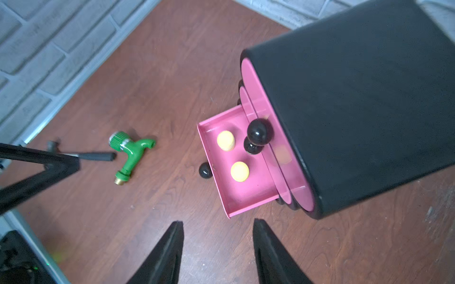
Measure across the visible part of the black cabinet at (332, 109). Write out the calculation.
Physical size ≈ 17.2 cm
Endpoints: (301, 27), (367, 198)
Size in pixels = sqrt((367 - 301)^2 + (198 - 27)^2) = 183 px
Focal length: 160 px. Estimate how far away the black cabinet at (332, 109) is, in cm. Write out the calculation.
Distance from the camera = focal length * physical size / size in pixels = 160 * 17.2 / 183 = 15.0 cm
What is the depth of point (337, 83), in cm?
15.8
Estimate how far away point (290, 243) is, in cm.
28.8
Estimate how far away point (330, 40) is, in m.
0.17
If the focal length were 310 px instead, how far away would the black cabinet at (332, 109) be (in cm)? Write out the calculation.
Distance from the camera = focal length * physical size / size in pixels = 310 * 17.2 / 183 = 29.1 cm
